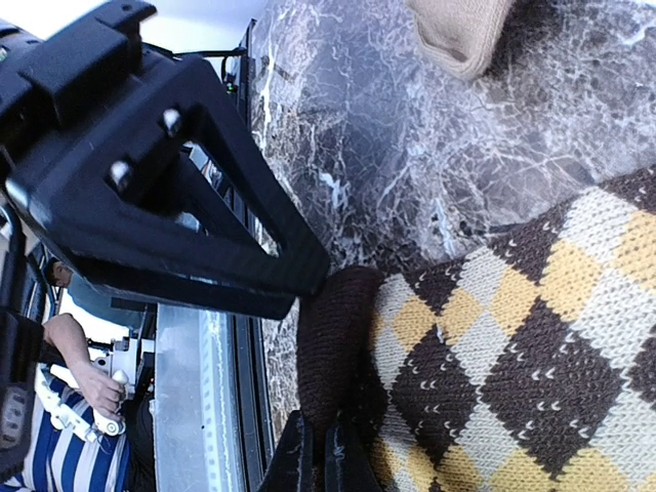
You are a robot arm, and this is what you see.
Looking at this wrist-camera photo, should the end effector go up or down to be pointed right at the plain tan sock?
=> up
The plain tan sock: still ahead of the fingertips after they advance 1 centimeter in the direction they face? Yes or no?
=> yes
The plain tan sock, left of the hand or right of it?
=> right
